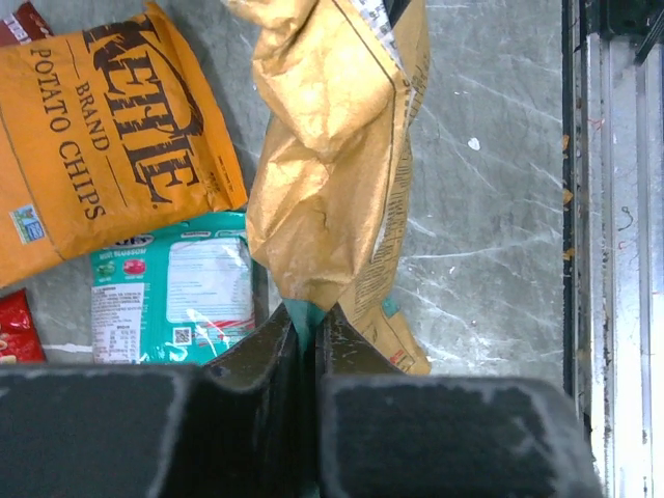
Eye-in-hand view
### Camera-to-point at (565, 160) range?
(A) 9 cm (B) 33 cm (C) 17 cm
(B)

### How much distance separates the camera from the point at (603, 433)?
(A) 31 cm (B) 56 cm
(A)

### depth from camera for the point at (461, 278)
(A) 64 cm (B) 131 cm (C) 32 cm
(C)

### Which is farther from the spot the photo was taken from, the point at (359, 136) or the point at (182, 40)?
(A) the point at (359, 136) (B) the point at (182, 40)
(B)

### Measure the point at (633, 398) to the point at (565, 160), straight line.
(A) 13 cm (B) 19 cm (C) 6 cm (D) 9 cm
(B)

